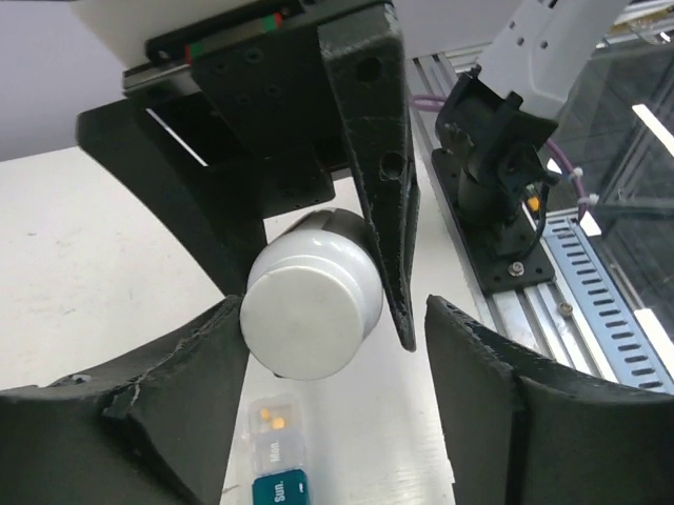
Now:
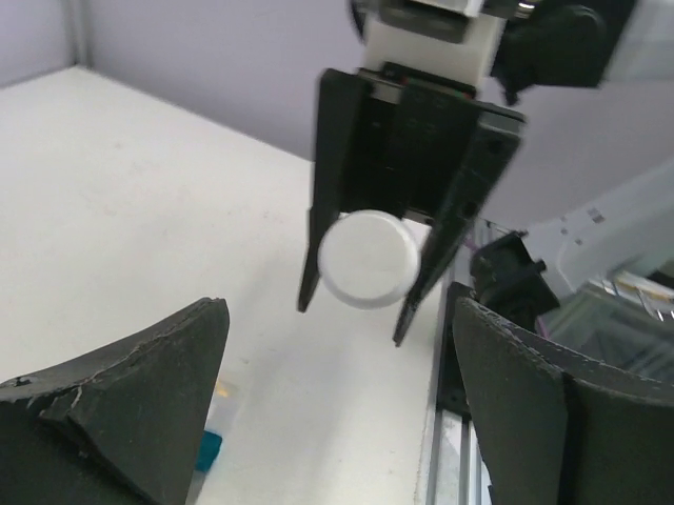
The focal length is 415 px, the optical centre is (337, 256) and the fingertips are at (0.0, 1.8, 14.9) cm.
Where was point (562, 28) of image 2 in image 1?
out of view
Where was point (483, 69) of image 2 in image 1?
out of view
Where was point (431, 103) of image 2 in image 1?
[243, 62]
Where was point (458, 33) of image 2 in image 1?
out of view
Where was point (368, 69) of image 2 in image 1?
[135, 68]
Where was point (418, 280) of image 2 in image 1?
[386, 276]
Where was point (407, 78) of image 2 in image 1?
[188, 48]
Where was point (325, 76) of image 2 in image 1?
[83, 130]
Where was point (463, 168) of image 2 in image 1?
[347, 123]
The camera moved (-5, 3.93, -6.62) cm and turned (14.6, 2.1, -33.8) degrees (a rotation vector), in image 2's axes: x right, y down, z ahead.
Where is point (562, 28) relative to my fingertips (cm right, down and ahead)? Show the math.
In image 1: out of view, so can't triangulate
Estimated depth ≈ 22.4 cm
Right of the camera ≈ 12.4 cm
Down from the camera ≈ -12.5 cm
Offset = (right, down, depth) − fingertips = (12.4, -12.5, 22.4) − (0.0, 1.8, 14.9) = (12.4, -14.3, 7.5) cm
Between the fingers? no
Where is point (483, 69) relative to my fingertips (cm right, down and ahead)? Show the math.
In image 1: out of view, so can't triangulate
Estimated depth ≈ 19.1 cm
Right of the camera = (x − centre x) × depth ÷ focal length = (483 − 337) × 19.1 ÷ 415 = 6.7 cm
Down from the camera = (y − centre y) × depth ÷ focal length = (69 − 256) × 19.1 ÷ 415 = -8.6 cm
Offset = (right, down, depth) − fingertips = (6.7, -8.6, 19.1) − (0.0, 1.8, 14.9) = (6.7, -10.4, 4.2) cm
Between the fingers? no
